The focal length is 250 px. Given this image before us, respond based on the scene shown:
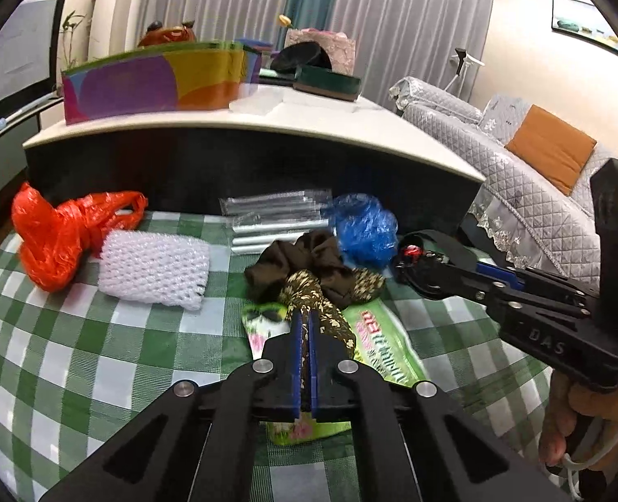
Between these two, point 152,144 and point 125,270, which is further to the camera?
point 152,144

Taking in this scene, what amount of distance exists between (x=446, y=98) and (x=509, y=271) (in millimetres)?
1748

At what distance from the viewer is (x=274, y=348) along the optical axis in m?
0.092

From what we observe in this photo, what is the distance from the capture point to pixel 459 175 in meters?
0.233

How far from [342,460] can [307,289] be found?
114mm

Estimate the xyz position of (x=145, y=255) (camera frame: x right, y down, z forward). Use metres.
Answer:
(-0.117, 0.003, 0.154)

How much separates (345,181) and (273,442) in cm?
21.8

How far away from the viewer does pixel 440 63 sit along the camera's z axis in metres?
1.505

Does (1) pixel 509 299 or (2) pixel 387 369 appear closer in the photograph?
(1) pixel 509 299

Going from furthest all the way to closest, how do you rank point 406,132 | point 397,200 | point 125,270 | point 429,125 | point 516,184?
point 429,125
point 516,184
point 406,132
point 397,200
point 125,270

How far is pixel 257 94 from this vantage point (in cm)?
26.3

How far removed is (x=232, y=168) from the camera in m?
0.212

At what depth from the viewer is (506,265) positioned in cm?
63.8

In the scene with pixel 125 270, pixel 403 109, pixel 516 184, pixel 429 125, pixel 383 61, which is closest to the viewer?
pixel 125 270

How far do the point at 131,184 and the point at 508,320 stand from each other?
316 millimetres

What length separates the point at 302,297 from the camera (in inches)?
6.36

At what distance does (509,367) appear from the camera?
168 millimetres

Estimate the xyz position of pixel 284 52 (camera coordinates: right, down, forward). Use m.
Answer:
(-0.062, -0.508, 0.498)

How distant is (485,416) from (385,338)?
11.6cm

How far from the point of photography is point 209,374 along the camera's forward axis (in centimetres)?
13.4

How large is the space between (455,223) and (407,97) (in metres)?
1.435

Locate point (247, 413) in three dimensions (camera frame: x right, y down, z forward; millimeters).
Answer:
(-17, 45, 58)

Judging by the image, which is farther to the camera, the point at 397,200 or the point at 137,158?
the point at 397,200
